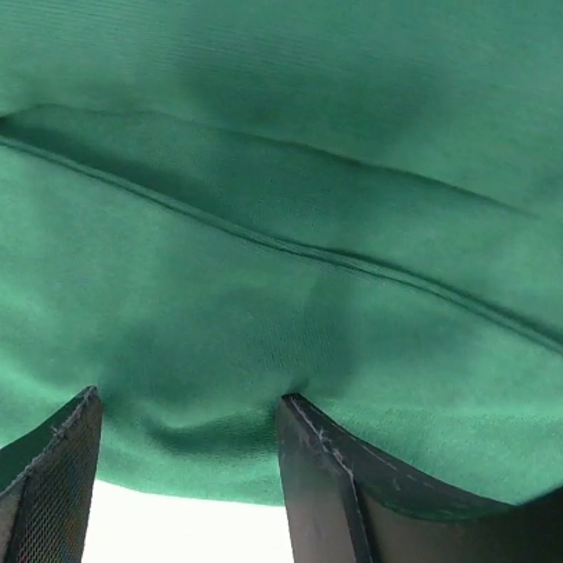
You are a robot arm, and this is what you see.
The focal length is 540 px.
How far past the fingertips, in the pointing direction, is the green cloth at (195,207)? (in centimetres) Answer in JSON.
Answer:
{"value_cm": 2.5}
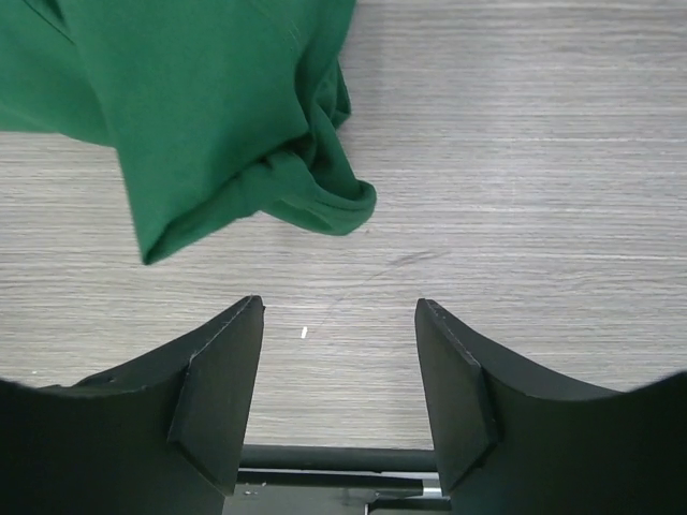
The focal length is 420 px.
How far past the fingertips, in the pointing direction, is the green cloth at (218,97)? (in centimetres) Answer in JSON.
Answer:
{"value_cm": 6.2}
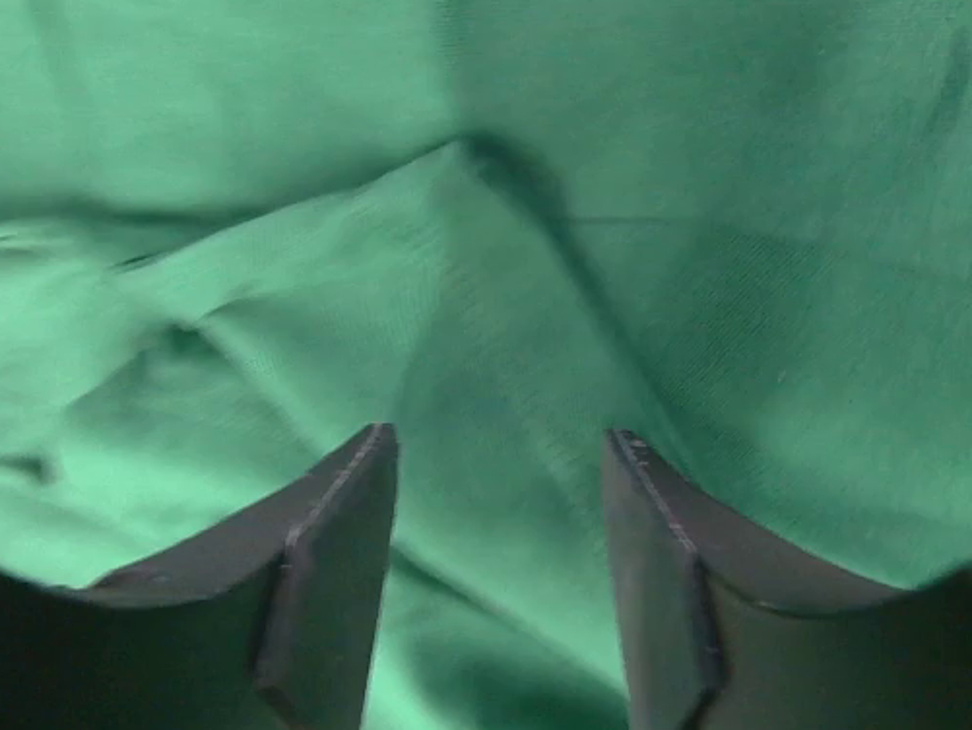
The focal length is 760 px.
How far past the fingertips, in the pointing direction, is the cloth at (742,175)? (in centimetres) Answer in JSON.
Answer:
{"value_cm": 2.6}
